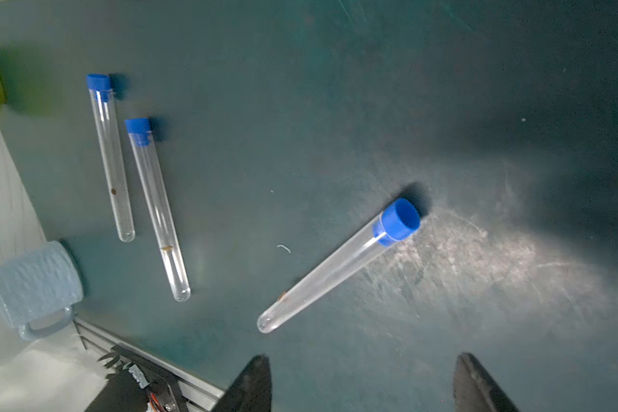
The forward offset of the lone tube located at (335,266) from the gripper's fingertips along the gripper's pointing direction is 8.9 centimeters.
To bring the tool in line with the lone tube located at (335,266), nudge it left.
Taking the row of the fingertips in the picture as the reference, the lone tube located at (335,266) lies above it.
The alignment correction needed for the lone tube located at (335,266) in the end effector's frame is 1.3 centimeters left and 3.4 centimeters down.
